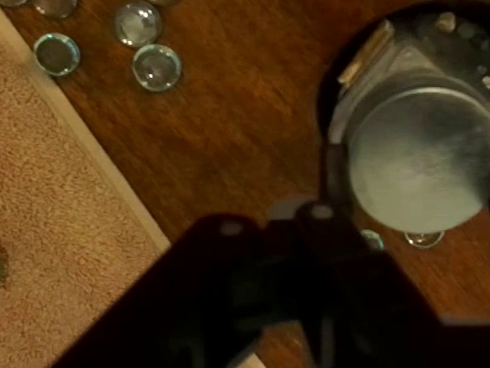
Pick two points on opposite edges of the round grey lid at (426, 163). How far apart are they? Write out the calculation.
Real size ≈ 4.1 cm
Edge pixels: (422, 84), (431, 232)
Size in pixels = √((431 - 422)² + (232 - 84)²) = 148 px
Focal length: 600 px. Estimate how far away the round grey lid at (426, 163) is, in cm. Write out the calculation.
Depth = focal length × real size / size in pixels = 600 × 4.1 / 148 = 16.6 cm
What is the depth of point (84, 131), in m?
0.275
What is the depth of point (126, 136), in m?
0.277
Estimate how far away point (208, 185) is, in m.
0.284
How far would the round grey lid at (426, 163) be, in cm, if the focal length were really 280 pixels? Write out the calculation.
Depth = focal length × real size / size in pixels = 280 × 4.1 / 148 = 7.8 cm
